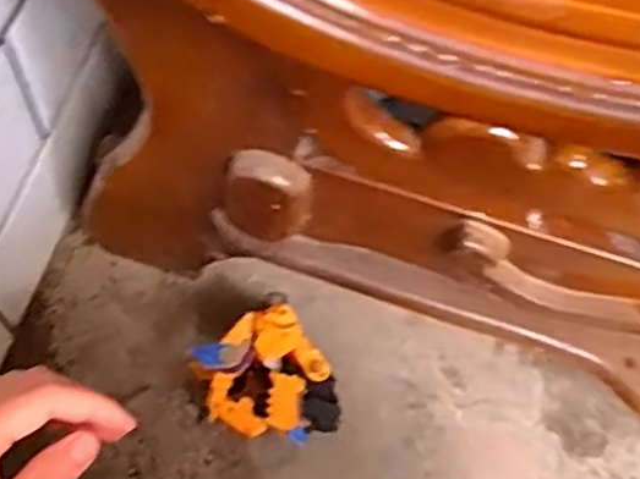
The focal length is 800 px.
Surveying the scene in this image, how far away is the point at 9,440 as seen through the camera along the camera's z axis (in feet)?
1.149

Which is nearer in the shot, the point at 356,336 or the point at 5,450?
the point at 5,450

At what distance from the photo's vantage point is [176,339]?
2.594ft

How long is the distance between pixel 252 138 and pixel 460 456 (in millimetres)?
405

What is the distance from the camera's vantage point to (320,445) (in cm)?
76.2

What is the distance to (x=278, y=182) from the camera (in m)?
0.539

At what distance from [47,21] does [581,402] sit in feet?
1.980

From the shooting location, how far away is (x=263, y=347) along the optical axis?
2.344ft

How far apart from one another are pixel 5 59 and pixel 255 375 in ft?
1.168

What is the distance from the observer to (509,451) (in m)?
0.776

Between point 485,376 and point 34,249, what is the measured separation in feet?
1.484

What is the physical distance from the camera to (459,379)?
0.798 m

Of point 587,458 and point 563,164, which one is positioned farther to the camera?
point 587,458

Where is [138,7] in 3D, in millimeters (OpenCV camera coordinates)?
(-95, -122, 413)

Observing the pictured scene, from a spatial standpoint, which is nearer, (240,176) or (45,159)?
(240,176)

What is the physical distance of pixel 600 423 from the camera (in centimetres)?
79.3

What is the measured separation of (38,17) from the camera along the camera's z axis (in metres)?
0.607

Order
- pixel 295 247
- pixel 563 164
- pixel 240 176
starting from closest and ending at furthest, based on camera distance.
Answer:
pixel 563 164, pixel 240 176, pixel 295 247

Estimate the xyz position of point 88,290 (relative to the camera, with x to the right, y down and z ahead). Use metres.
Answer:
(-0.232, 0.051, 0.788)

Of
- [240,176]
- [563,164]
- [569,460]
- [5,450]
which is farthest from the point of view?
[569,460]

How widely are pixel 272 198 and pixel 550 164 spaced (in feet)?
0.621

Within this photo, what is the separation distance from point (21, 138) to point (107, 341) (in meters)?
0.232

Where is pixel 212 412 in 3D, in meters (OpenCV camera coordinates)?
(-0.095, 0.153, 0.704)
